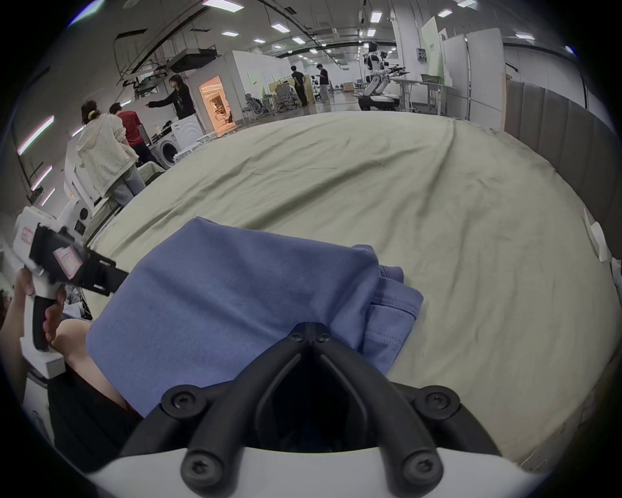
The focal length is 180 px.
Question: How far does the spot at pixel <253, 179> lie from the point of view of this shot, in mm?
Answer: 303 mm, roughly.

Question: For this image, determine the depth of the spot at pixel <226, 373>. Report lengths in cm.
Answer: 13.8 cm from the camera.

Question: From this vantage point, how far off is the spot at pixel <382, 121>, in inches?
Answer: Estimated at 19.9 in.

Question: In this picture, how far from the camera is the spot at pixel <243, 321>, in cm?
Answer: I'd estimate 16.3 cm.

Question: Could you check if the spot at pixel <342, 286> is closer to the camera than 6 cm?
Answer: no

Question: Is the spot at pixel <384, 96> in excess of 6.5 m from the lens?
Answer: no

